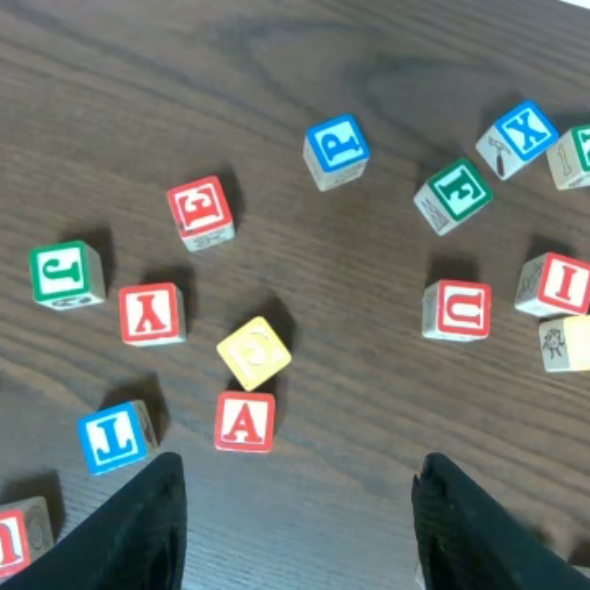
Q1. Would the gripper have to move left or right to meet the blue-lettered cube seen at (520,136)?
A1. right

Q2. Tell me the along-axis distance from the gripper's tips to the yellow cube seen at (254,353). In cm, please.
A2. 17.3

Q3. Along the tool's pointing axis, how far past the tip is the blue-lettered cube seen at (520,136)? In cm, please.
A3. 25.3

Q4. For alignment with the yellow cube seen at (254,353), what lateral step should the arm take? In cm, please.
A4. 2.2 left

Q5. How far above or below the gripper's pointing line does the blue-lettered cube seen at (520,136) sit in the in-hand camera? In cm, please.
A5. 1.8 up

